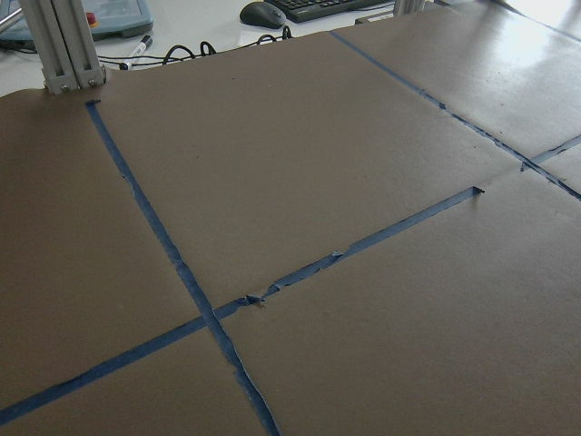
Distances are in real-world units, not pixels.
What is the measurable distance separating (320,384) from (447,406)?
0.283 feet

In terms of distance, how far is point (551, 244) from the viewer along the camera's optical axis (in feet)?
1.262

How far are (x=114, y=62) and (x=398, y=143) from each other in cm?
51.5

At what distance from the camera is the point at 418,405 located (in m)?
0.283

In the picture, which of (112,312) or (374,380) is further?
(112,312)

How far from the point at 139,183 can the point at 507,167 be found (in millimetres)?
384

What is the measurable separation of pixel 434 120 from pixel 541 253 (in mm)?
207

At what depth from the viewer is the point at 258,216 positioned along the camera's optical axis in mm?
389

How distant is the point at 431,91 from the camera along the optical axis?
55.6 centimetres

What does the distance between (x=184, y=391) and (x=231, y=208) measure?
170mm

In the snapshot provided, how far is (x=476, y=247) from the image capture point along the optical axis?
37.8 cm

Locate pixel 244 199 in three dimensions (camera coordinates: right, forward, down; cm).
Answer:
(-4.4, 40.3, -2.0)

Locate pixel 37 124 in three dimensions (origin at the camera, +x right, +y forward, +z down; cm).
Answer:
(-28.0, 46.5, -10.6)

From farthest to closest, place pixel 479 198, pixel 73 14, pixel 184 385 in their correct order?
pixel 73 14 → pixel 479 198 → pixel 184 385

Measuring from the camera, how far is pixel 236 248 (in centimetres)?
36.3

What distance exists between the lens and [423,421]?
0.276 meters

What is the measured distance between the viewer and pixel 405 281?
34.9cm

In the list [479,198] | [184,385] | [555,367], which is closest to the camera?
[184,385]

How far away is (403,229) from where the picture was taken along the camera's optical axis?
15.29 inches

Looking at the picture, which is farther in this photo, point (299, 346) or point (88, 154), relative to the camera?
point (88, 154)

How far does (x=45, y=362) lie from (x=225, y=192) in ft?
0.665

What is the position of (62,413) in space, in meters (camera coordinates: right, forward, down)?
(-0.145, 0.267, 0.123)

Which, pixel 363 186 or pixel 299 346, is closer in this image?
pixel 299 346
